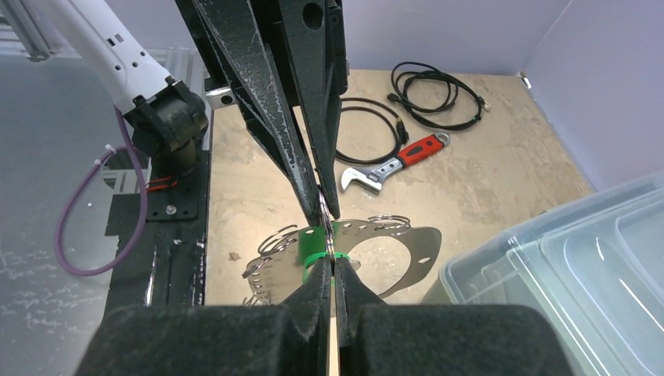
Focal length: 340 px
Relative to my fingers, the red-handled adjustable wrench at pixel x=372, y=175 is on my right.
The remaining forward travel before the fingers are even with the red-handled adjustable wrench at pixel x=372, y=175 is 33 centimeters.
